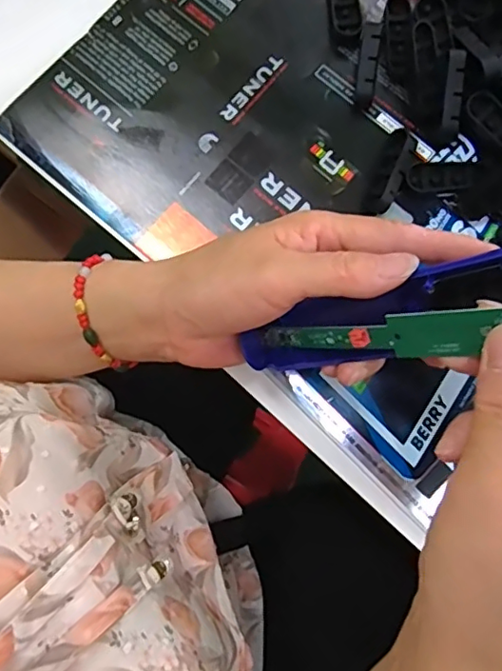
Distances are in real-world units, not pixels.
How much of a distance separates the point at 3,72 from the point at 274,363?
9.21 inches

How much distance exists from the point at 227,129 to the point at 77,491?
21.0 cm

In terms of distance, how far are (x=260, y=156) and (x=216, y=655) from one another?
24.9cm

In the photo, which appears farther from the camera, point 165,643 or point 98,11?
point 98,11

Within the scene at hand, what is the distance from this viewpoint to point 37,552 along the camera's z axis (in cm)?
21.4

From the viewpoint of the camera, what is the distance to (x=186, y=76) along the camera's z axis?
1.092ft

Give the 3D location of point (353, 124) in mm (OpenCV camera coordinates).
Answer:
(60, -124, 327)

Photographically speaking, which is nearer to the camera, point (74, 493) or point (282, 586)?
point (74, 493)

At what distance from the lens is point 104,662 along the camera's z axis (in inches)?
7.94

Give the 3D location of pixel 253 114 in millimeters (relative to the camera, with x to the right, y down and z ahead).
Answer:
(1, -128, 326)

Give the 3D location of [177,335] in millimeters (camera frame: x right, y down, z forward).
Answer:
(-33, 0, 259)

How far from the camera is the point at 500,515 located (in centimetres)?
18.1

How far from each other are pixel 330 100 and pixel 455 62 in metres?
0.071

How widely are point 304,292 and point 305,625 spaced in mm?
334

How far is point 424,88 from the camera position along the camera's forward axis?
12.36 inches

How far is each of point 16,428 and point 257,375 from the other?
0.418ft

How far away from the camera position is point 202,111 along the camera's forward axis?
12.96 inches

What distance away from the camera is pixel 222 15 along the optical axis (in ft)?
1.105

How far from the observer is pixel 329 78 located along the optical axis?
329 mm

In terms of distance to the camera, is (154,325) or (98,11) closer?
(154,325)

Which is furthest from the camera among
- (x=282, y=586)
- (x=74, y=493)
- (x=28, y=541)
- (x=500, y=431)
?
(x=282, y=586)

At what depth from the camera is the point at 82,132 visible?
0.331m

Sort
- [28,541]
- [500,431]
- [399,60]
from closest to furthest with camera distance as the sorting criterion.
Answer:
[500,431] < [28,541] < [399,60]
